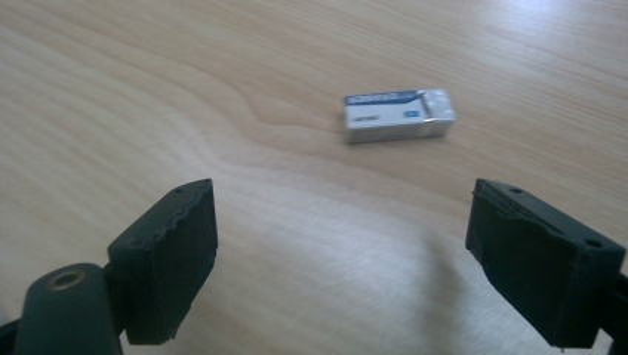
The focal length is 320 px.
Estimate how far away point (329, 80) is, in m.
0.153
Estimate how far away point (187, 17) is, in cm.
18.0
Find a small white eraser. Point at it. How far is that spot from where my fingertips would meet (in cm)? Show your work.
Where the fingertips would meet: pixel (338, 201), depth ≈ 11.2 cm
Small white eraser: pixel (399, 114), depth ≈ 12.8 cm
Ahead = object depth − fingertip depth = 12.8 − 11.2 = 1.6 cm
Right of the fingertips ≈ 2.5 cm
Down from the fingertips ≈ -3.4 cm
Total distance = √(ahead² + right² + down²) = √(1.6² + 2.5² + (-3.4)²) = 4.5 cm
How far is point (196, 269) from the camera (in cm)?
8.0
